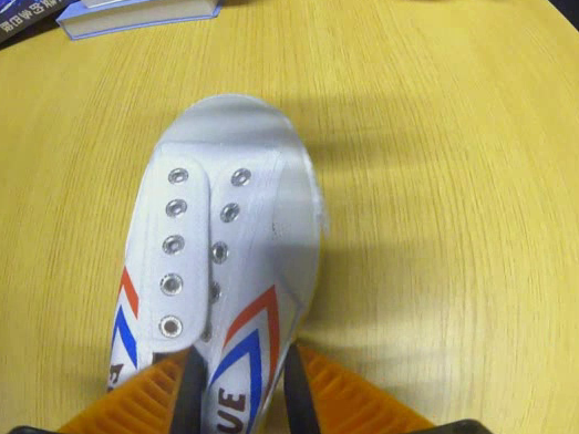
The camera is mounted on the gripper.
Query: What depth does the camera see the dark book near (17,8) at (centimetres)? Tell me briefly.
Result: The range from the camera to the dark book near (17,8) is 25.3 centimetres.
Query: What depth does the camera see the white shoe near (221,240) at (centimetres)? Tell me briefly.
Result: The range from the camera to the white shoe near (221,240) is 14.3 centimetres.
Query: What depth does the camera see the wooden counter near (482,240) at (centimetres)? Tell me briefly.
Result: The range from the camera to the wooden counter near (482,240) is 17.1 centimetres.
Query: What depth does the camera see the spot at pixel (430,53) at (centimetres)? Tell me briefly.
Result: The range from the camera to the spot at pixel (430,53) is 22.4 centimetres.
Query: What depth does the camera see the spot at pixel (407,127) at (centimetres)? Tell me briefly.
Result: The range from the camera to the spot at pixel (407,127) is 20.2 centimetres.
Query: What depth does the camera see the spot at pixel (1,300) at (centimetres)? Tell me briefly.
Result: The range from the camera to the spot at pixel (1,300) is 19.1 centimetres.
